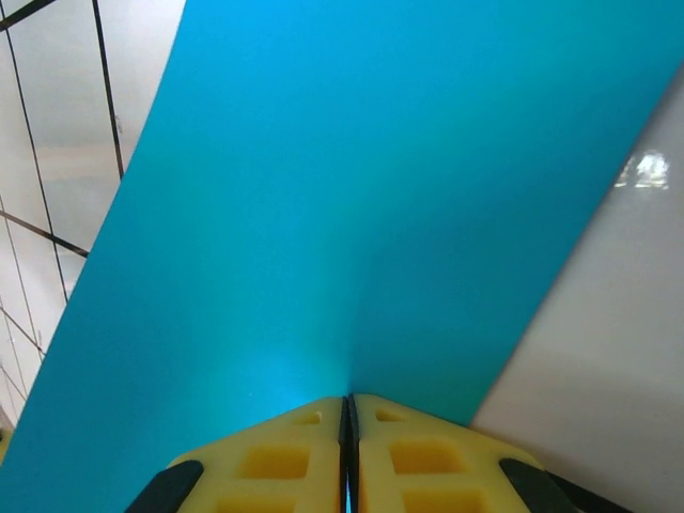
Operator: How far into the scene is the sheet @ (375, 213), counting from the camera, in centimetres? Number only.
Robot: 7.8
Operator: How far into the scene is the point at (325, 207), counting from the camera, in centimetres? Number only.
Robot: 8.6
Operator: How far into the scene is the point at (444, 445), counting from the camera, in centimetres? Number only.
Robot: 6.9
Operator: How far into the scene is the point at (211, 160), counting from the camera, in centimetres? Number only.
Robot: 10.5
Operator: How far into the scene is the point at (105, 79), counting from the camera, in centimetres? Number only.
Robot: 13.8
Operator: How far into the scene is the point at (450, 124), counting from the camera, in centimetres? Number only.
Robot: 6.5
Operator: How far away from the viewer does the point at (519, 260) sit, in centimetres? Number only.
Robot: 6.3
